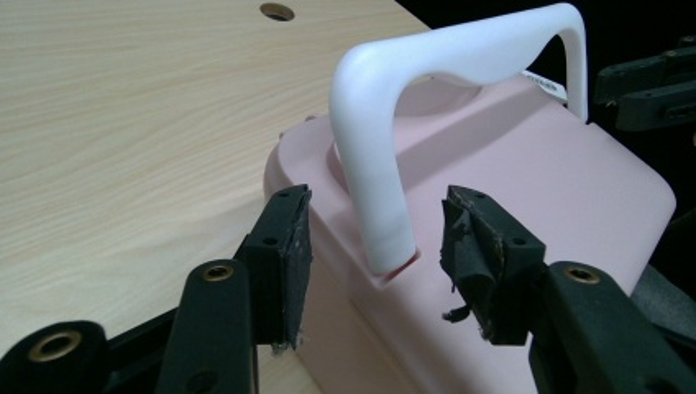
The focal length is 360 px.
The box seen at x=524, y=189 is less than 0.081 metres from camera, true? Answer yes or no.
no
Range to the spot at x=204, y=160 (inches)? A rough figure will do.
It's 13 inches away.
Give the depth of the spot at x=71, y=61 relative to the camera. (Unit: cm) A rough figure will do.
Estimated at 34 centimetres.
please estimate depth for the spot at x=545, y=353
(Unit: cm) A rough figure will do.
It's 7 centimetres away.
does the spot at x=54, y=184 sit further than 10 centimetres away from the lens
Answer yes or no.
yes
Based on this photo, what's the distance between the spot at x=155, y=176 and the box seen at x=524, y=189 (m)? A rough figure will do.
roughly 0.28 metres
